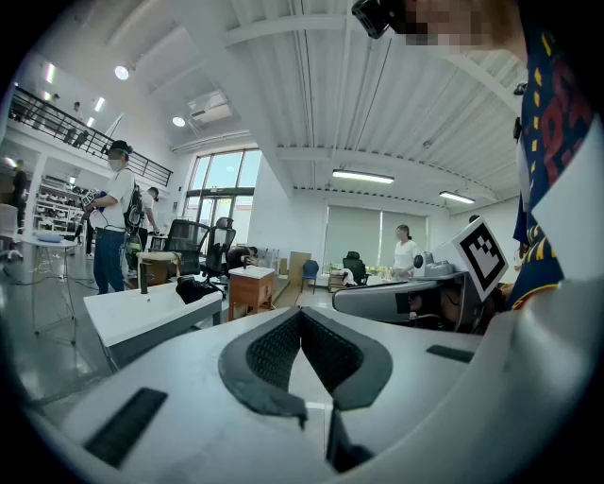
At what distance from the camera does the spot at pixel (296, 299) appear? A rough figure will do.
Answer: 2.9 meters
farther from camera: the spot at pixel (209, 219) than the spot at pixel (308, 249)? (Y/N)
Answer: Y
Compute the depth of the spot at pixel (325, 249) in camera coordinates. A rough figure will do.
Answer: 4.2 meters
What's the depth of the spot at pixel (254, 120) in this frame? A rough figure will do.
Answer: 1.5 meters
So how far away from us is the spot at pixel (377, 221) in this picture? A rough figure will do.
Answer: 4.2 meters
what depth is the spot at pixel (386, 192) at
A rough figure will do.
Answer: 3.7 meters
